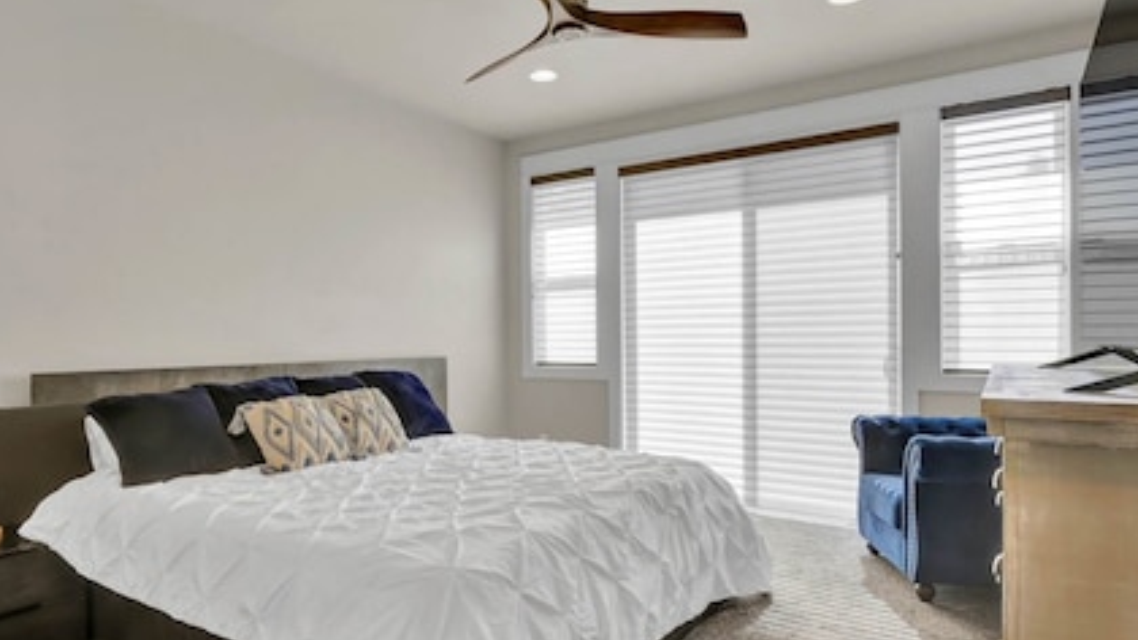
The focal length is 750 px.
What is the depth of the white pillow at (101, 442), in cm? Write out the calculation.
Edges: (91, 416), (103, 472)
True size ≈ 22.8 cm
Size in pixels = sqrt((103 - 91)^2 + (472 - 416)^2) = 57 px
Distance = focal length * true size / size in pixels = 750 * 22.8 / 57 = 300.0 cm
